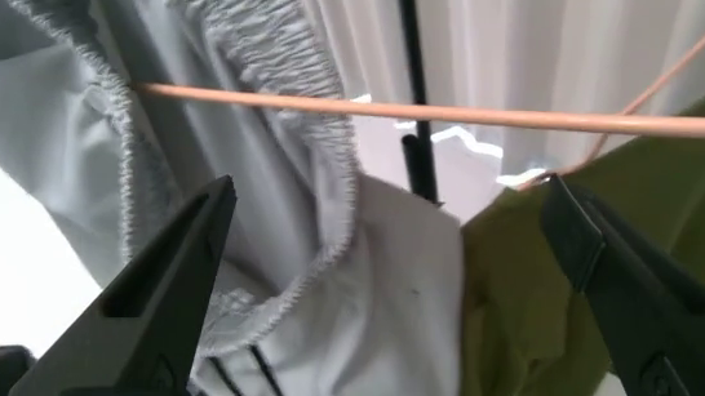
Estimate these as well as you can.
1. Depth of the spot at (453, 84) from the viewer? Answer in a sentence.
The range from the camera to the spot at (453, 84) is 62.4 in.
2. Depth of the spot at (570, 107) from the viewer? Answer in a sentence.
The range from the camera to the spot at (570, 107) is 48.2 in.
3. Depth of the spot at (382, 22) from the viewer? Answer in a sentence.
The range from the camera to the spot at (382, 22) is 61.6 in.
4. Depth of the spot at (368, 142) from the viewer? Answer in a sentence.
The range from the camera to the spot at (368, 142) is 72.1 in.
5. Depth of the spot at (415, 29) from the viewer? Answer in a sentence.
The range from the camera to the spot at (415, 29) is 19.5 in.
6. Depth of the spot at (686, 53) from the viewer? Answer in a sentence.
The range from the camera to the spot at (686, 53) is 35.0 in.
